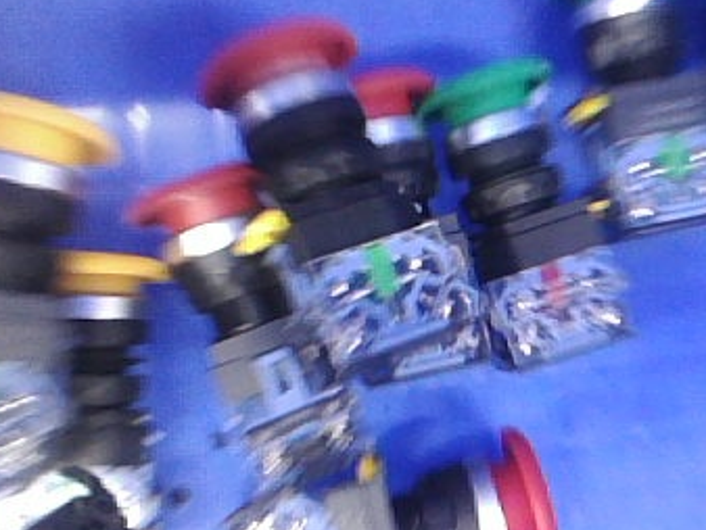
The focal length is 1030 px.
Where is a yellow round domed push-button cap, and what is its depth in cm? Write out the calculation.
Pixel: (3, 122)
Opposite edges: (13, 152), (25, 97)
Span in pixels = √((25 − 13)² + (152 − 97)²) = 56 px
Real span ≈ 1.1 cm
Distance from the camera = focal length × real span / span in pixels = 1030 × 1.1 / 56 = 20.2 cm
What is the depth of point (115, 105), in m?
0.269
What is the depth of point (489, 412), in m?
0.280
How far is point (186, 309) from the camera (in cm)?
26.5
